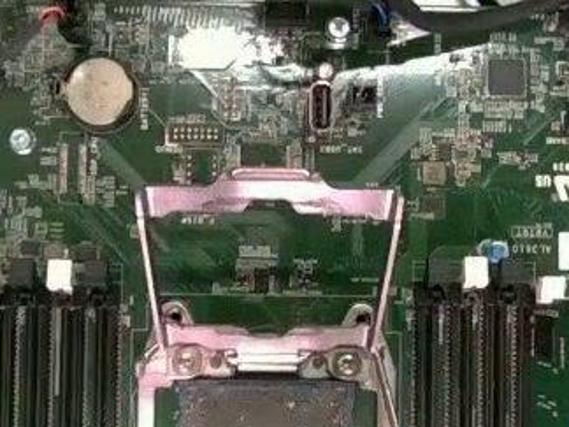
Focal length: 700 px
Find the distance between the surface at (99,385) and the camera.
20.1 cm
Can you estimate how far the load plate @ (264,255) is from the open socket @ (244,406)?
4.4 cm
From the surface at (99,385), how far is the surface at (129,336)?
1.7 cm
